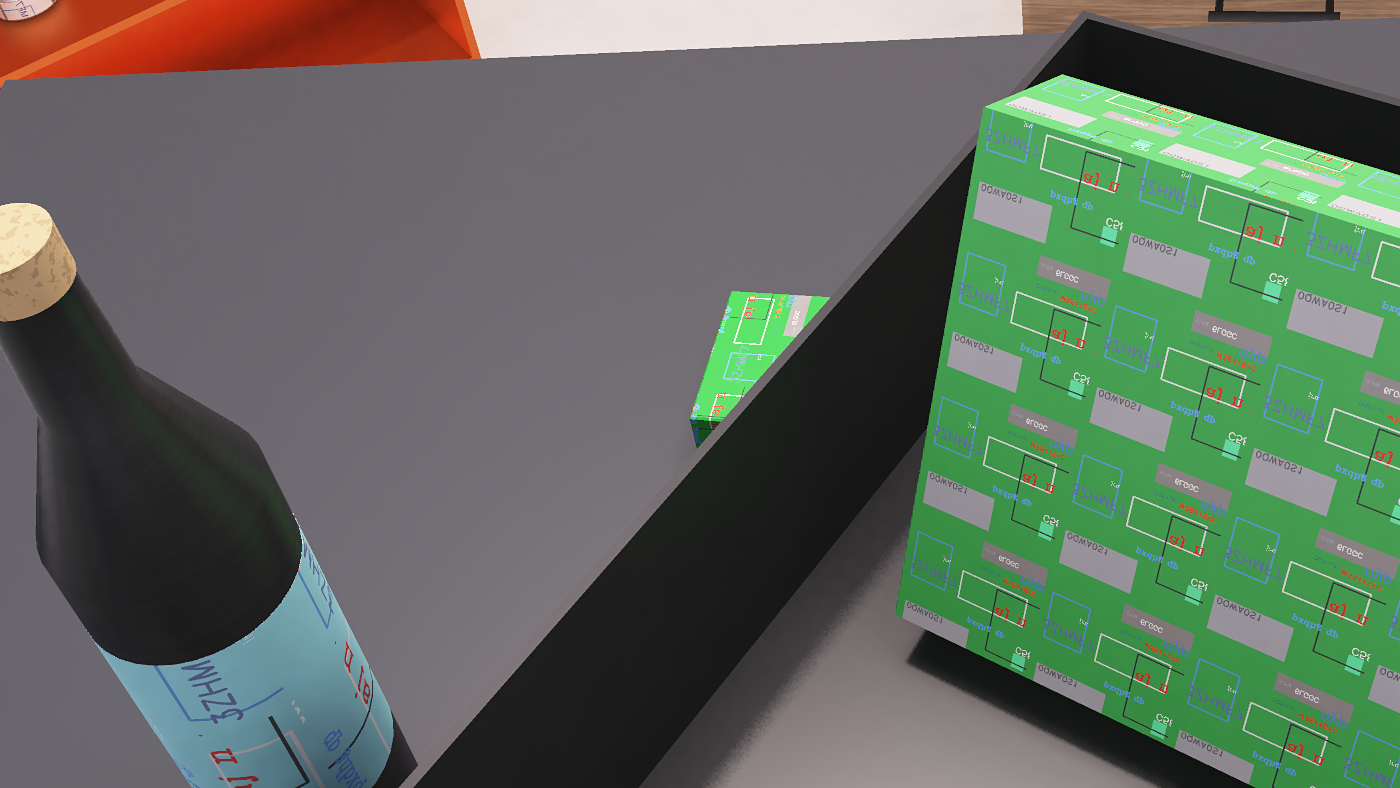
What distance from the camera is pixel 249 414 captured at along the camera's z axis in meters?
0.904

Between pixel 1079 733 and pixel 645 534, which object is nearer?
pixel 645 534

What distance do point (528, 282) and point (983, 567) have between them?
1.053 feet

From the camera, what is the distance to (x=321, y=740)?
670mm

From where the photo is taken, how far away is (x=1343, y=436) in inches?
23.64

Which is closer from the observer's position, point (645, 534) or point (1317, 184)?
point (1317, 184)

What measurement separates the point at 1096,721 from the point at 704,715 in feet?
0.486

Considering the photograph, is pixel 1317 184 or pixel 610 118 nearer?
pixel 1317 184

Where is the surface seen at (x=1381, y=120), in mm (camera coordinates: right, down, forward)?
(266, -107, 752)

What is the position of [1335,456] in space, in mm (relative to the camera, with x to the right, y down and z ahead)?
(199, 20, 604)

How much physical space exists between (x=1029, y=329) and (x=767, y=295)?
221mm

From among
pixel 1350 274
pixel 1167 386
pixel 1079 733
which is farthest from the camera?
pixel 1079 733

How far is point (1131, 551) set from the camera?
0.661m

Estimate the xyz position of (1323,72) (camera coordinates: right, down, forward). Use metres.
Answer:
(0.306, -0.158, 0.945)

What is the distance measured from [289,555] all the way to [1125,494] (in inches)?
11.03

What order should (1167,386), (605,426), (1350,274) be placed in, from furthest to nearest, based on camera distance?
(605,426), (1167,386), (1350,274)

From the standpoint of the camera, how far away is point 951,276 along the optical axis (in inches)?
31.15

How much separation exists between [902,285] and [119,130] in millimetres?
523

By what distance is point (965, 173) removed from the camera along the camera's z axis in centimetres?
76.8

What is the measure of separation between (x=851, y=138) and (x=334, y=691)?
16.96 inches

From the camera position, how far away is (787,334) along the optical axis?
2.767 feet

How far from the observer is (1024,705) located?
0.725 metres

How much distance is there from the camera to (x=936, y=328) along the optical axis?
0.797 m
